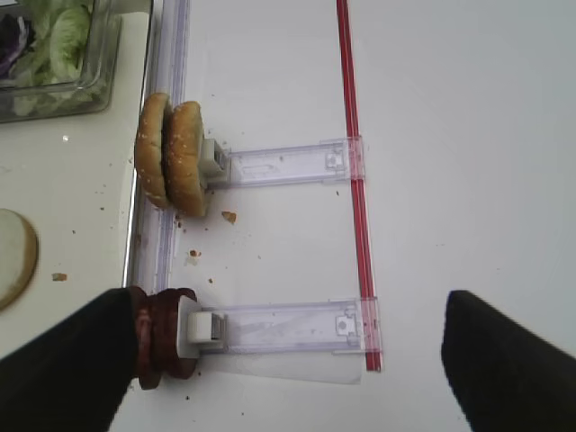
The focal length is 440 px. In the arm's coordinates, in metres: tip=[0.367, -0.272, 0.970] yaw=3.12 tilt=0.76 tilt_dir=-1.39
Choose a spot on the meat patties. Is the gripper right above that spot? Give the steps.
Meat patties: pixel (163, 346)
Spot straight below the gripper: (344, 351)
Offset right in the picture ≈ -0.113 m
Offset up in the picture ≈ 0.003 m
Picture right, in the arm's axes = (cos(yaw), sin(yaw)) = (cos(3.12), sin(3.12)) = (-1.000, 0.022)
Picture up, in the arm's axes = (-sin(yaw), cos(yaw)) = (-0.022, -1.000)
Move = offset right × picture right + offset up × picture up = -0.113 × (-1.000, 0.022) + 0.003 × (-0.022, -1.000) = (0.113, -0.005) m
Goal = tip + move = (0.367, -0.272) + (0.113, -0.005) = (0.480, -0.277) m
Distance to move = √(0.113² + (-0.005)²) = 0.113 m
Lined up (within 0.02 m)? 0.113 ≥ 0.02, so no
